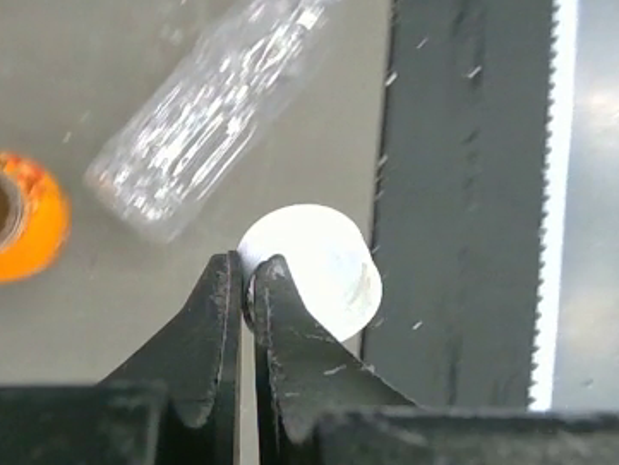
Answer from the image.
Operator: The spot at <218, 126> is how far from the camera?
[1] 36.9 centimeters
[2] 52.4 centimeters
[3] 26.0 centimeters
[4] 18.4 centimeters
Robot: 1
Operator: Identify whichever of the spot at <348, 117> and the spot at <21, 227> lies farther from the camera.
[1] the spot at <348, 117>
[2] the spot at <21, 227>
Robot: 1
Operator: Between the spot at <285, 294> and the spot at <348, 117>, how far is it?
[1] 32.3 centimeters
[2] 19.7 centimeters
Robot: 1
Operator: How far is the spot at <600, 90> away from the spot at <43, 31>?
[1] 37.0 centimeters
[2] 17.5 centimeters
Robot: 1
Operator: How far is the spot at <600, 90> from where the picture was taken?
[1] 47.3 centimeters
[2] 23.0 centimeters
[3] 97.3 centimeters
[4] 200.1 centimeters
Robot: 1
